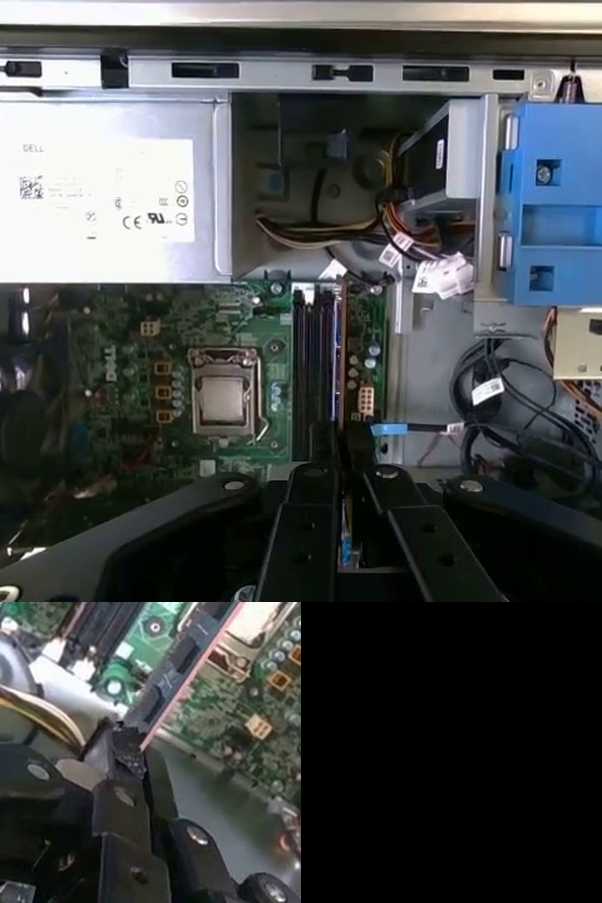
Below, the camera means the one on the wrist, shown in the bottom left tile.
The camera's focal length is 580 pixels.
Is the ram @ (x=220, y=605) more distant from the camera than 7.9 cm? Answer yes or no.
yes
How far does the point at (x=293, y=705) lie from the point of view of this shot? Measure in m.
0.376
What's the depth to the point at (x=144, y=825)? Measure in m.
0.117
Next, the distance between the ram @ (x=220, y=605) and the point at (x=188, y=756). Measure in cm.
22.2
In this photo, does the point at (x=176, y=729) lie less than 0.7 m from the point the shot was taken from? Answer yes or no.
yes
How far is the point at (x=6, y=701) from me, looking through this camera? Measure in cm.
35.7
